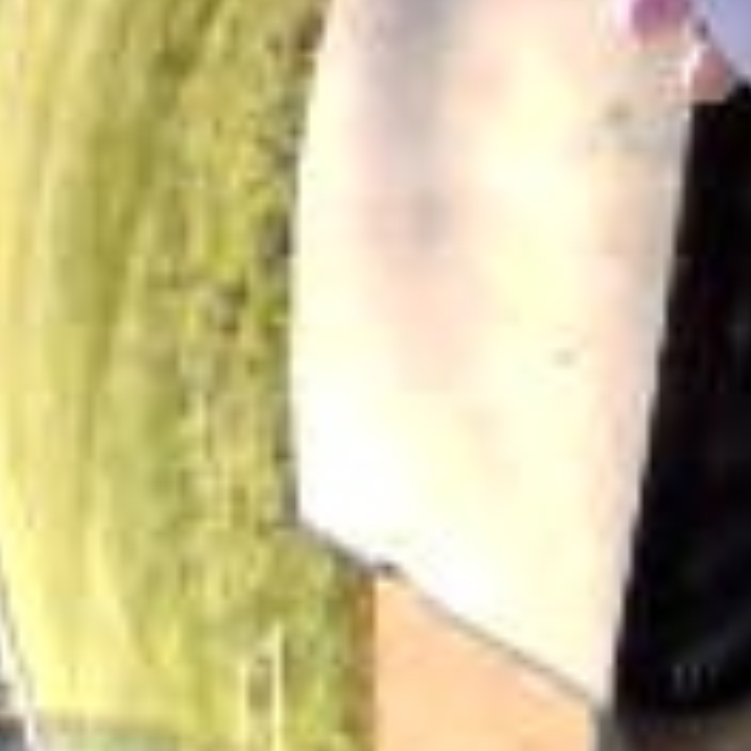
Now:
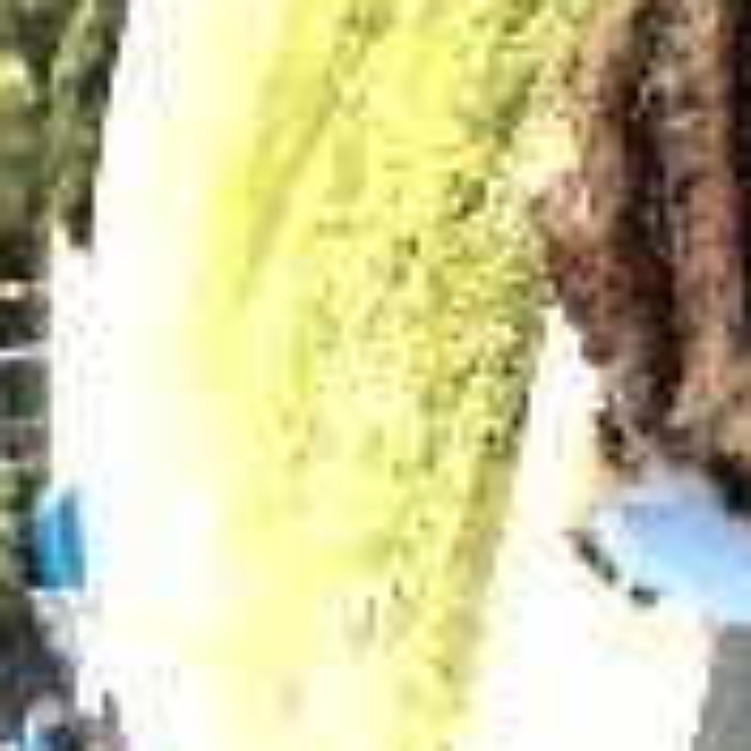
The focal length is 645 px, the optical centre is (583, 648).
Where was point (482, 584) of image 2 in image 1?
[362, 637]
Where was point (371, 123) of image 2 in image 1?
[190, 169]
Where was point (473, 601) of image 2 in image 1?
[358, 655]
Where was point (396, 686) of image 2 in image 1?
[305, 746]
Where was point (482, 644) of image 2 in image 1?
[374, 697]
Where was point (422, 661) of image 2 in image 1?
[323, 718]
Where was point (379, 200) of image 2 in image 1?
[205, 249]
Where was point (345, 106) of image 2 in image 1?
[166, 153]
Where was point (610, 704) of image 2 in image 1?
[507, 745]
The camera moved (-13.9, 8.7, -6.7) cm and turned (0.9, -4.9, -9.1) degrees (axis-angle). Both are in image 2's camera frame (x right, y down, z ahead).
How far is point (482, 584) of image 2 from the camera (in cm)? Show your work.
In image 1: (362, 637)
Lens distortion: small
With the camera's turn undone = (362, 637) rotated by (-0.9, 4.9, 9.1) degrees = (425, 618)
Shift in x = 425 − 482 = -57 px
Pixels from centre = 425 − 583 = -158 px
Depth = (focal length × move right − pixels from centre × move ahead) / shift = (645 × (-13.9) − (-158) × (-6.7)) / (-57) = (-8965.5 − 1058.6) / (-57) = -10024.1 / (-57) = 175.9 cm
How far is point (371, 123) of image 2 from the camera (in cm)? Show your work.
In image 1: (190, 169)
Lens distortion: too large to triangulate
Depth by eye ≈ 162.3 cm
